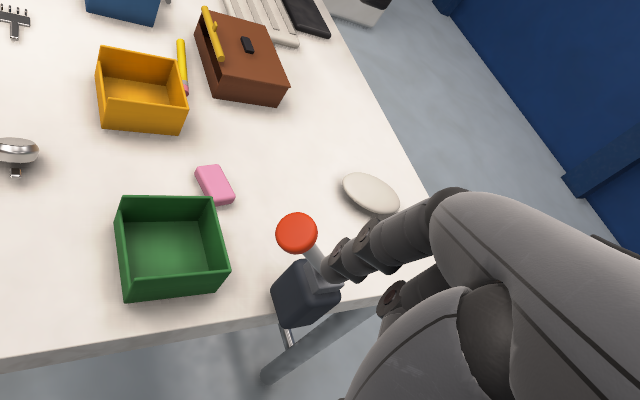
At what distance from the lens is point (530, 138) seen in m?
3.484

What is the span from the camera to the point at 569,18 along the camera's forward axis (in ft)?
11.244

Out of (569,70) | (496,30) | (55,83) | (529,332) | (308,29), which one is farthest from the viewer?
(496,30)

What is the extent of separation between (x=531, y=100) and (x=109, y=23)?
3706mm

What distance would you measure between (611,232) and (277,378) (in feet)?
9.907

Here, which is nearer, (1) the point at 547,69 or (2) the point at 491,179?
(2) the point at 491,179

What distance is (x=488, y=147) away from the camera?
2970 millimetres

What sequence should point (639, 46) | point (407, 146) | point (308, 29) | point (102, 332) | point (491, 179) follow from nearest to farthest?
point (102, 332) → point (308, 29) → point (407, 146) → point (491, 179) → point (639, 46)

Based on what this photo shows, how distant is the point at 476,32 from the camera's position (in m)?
4.101

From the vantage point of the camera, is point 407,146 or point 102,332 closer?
point 102,332

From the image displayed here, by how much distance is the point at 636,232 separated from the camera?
3.052 m

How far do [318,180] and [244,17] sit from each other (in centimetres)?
38.9

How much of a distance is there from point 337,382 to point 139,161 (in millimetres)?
1051

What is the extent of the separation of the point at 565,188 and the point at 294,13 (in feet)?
9.729

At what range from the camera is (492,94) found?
363.9 cm

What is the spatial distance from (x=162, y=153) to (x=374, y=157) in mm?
404

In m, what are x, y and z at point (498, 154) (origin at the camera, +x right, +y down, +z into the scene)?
(1.228, -0.313, 2.986)

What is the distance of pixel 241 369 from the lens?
4.030 feet

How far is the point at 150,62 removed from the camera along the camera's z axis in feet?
2.001

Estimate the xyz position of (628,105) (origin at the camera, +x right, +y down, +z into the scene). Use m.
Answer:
(2.203, -0.675, 3.098)

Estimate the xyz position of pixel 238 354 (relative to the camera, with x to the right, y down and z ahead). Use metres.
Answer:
(-0.235, 0.445, 1.249)

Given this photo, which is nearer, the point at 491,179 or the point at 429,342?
the point at 429,342

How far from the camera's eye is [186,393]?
1120 millimetres
